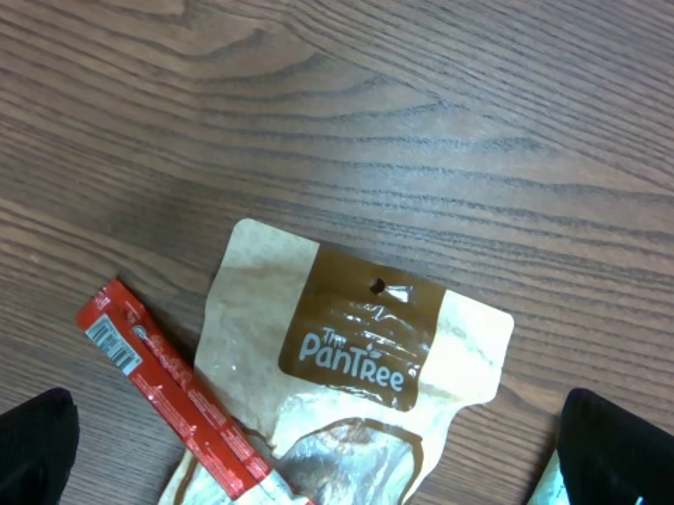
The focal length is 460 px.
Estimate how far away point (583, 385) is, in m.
0.251
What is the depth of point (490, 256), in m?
0.238
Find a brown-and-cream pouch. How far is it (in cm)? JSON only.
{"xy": [347, 352], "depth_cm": 22.0}
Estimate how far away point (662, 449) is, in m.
0.067
